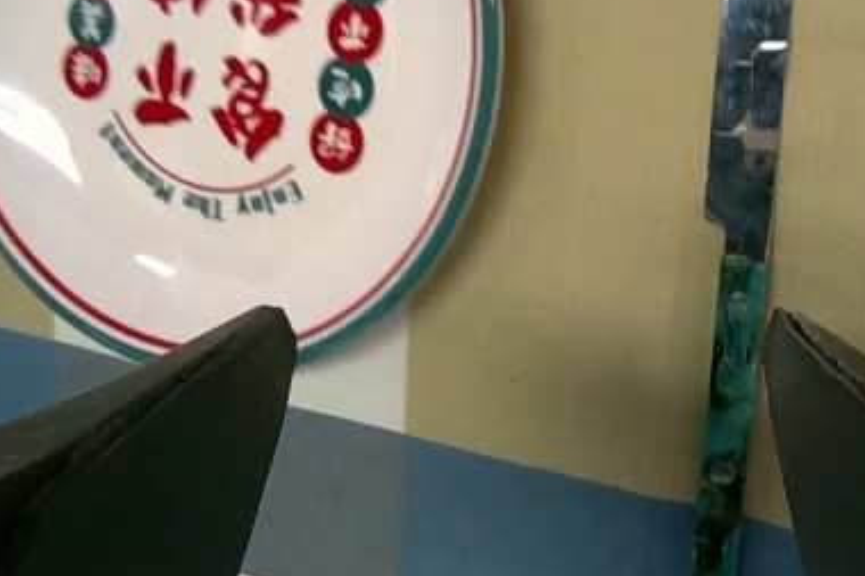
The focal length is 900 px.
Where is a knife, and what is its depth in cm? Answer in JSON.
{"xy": [754, 37], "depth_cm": 22.4}
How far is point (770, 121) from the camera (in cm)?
22.6
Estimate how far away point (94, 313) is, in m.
0.28
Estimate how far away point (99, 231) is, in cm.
28.9
